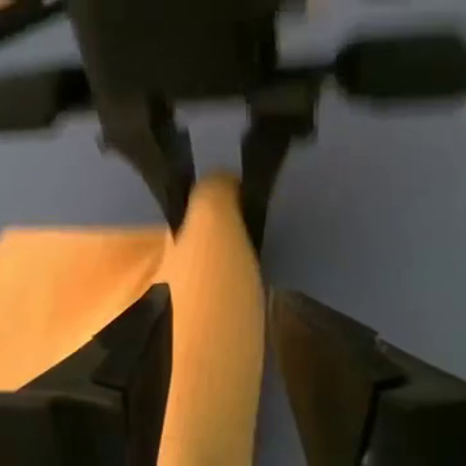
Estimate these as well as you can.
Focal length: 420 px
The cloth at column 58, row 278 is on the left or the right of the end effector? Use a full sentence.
In the photo, the cloth at column 58, row 278 is found to the left of the gripper.
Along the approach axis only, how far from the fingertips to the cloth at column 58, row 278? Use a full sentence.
In the pointing direction, the distance still to close between the jaws and the cloth at column 58, row 278 is 15cm.
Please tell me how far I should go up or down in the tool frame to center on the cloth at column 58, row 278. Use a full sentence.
The up/down move of the end effector in its own frame that lines it up with the cloth at column 58, row 278 is 6cm down.
